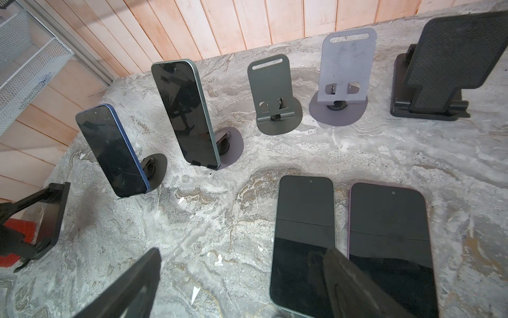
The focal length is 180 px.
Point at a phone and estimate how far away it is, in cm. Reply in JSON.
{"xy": [175, 74], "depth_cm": 21.7}
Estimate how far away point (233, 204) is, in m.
0.279
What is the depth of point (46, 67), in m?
0.462
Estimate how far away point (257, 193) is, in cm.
27.5
